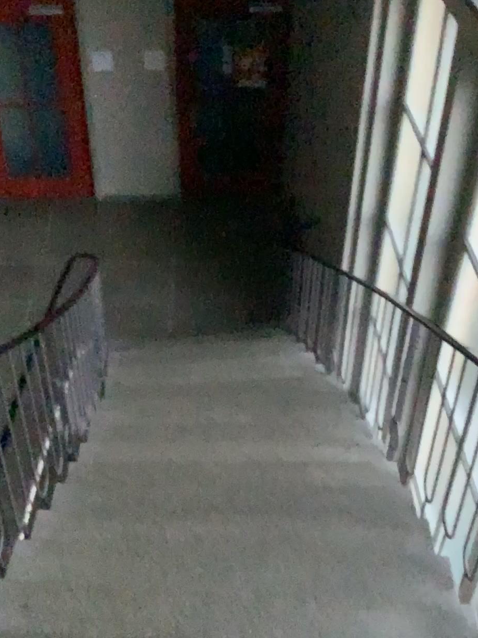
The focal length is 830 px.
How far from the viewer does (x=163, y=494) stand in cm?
363

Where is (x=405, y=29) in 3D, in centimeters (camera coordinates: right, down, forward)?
(97, -168, 505)

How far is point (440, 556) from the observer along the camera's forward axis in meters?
3.23

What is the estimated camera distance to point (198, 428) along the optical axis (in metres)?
4.61

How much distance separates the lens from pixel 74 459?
13.2 feet

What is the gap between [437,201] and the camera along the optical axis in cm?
437

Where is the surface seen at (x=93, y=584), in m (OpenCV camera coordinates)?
(-0.49, 0.89, 2.75)

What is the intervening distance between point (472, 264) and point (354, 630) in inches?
86.0

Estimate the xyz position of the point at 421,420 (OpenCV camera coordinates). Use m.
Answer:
(1.03, 0.57, 4.70)

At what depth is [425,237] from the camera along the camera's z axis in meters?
4.48

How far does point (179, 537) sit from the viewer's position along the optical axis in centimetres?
319

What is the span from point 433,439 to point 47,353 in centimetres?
213

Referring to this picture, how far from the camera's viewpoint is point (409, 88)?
4.95 m

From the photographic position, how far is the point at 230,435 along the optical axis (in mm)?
4490

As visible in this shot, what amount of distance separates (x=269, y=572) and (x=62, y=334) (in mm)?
1830
